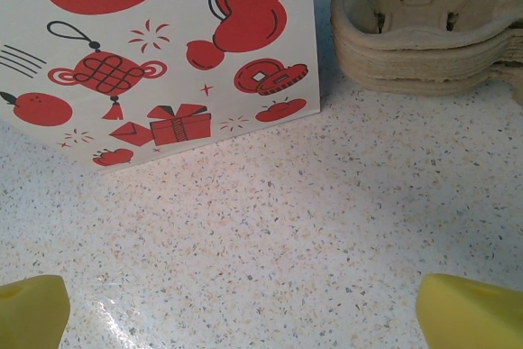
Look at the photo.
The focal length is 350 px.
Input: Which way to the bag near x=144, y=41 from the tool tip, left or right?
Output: Left
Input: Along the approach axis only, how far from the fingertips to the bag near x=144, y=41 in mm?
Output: Around 127 mm
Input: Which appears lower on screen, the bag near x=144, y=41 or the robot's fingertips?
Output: The robot's fingertips
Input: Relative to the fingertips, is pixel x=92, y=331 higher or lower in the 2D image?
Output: Lower
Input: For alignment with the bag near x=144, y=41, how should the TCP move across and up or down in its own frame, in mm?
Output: Left 50 mm, up 47 mm
